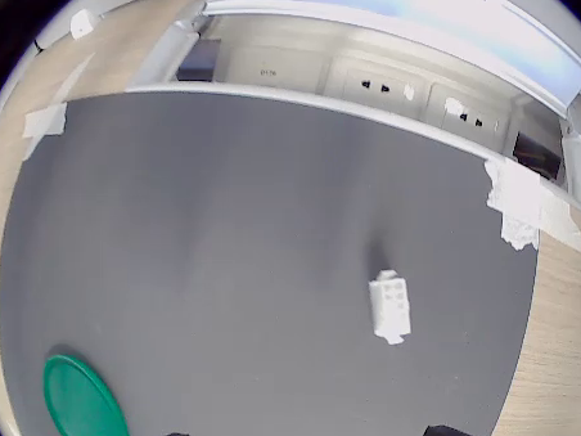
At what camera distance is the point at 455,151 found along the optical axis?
0.556 ft

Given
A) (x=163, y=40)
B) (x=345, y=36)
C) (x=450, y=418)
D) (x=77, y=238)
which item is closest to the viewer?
(x=450, y=418)

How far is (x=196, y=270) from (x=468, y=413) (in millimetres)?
153

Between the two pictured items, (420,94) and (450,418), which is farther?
(420,94)

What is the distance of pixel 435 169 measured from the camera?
6.60 inches

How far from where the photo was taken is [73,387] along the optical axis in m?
0.149

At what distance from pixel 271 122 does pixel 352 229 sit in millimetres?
67

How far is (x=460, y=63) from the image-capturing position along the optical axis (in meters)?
0.240

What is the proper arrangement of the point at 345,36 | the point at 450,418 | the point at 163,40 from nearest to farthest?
the point at 450,418
the point at 163,40
the point at 345,36

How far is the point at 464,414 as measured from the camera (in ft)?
0.453

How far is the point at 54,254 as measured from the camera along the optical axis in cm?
17.0

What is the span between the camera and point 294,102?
0.179 meters

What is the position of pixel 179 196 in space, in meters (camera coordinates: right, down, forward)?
(-0.055, -0.012, 0.171)

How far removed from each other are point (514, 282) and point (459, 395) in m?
0.065

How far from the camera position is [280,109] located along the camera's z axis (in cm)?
17.9

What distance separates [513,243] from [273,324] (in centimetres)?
12.8

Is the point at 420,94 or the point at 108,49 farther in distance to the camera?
the point at 420,94

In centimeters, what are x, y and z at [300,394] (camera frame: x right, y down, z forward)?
(0.3, 7.8, 14.7)

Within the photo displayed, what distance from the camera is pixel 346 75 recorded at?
0.911ft

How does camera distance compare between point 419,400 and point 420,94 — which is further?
point 420,94

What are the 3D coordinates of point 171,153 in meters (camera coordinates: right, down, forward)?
(-0.063, -0.035, 0.177)

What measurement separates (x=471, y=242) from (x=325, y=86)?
18.4 cm

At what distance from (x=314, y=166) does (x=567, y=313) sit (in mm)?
171
